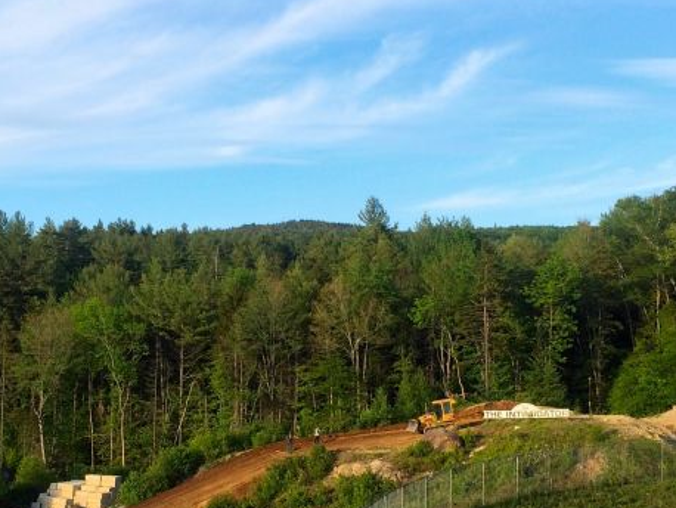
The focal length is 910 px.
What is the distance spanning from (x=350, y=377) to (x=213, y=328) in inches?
531

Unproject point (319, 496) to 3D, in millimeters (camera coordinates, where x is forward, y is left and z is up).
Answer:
(40602, 843, -11033)

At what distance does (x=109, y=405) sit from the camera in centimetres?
7329

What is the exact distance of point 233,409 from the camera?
7108 cm

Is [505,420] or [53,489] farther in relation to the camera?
[53,489]

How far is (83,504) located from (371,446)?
19114 mm

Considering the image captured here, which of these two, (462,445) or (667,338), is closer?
(462,445)

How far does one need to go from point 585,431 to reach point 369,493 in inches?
401

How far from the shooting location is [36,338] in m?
68.2

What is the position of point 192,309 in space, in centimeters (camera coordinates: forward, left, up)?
(7497, 1208, -467)

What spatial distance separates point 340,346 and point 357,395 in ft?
14.2

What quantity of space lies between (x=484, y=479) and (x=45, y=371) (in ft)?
146

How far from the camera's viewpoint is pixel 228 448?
187 ft

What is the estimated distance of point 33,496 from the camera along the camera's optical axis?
5904 cm

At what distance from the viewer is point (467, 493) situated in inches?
1233

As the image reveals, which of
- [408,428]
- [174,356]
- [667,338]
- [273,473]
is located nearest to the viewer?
[273,473]

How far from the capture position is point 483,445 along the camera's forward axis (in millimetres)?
42792

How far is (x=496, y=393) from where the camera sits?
2710 inches

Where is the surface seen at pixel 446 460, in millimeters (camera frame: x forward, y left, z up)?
(40941, -4872, -9343)

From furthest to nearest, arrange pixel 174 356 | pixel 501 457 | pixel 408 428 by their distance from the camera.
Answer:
pixel 174 356 > pixel 408 428 > pixel 501 457

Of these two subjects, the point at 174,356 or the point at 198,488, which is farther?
the point at 174,356

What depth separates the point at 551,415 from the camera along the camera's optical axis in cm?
4890

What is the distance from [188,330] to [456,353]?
72.0 feet
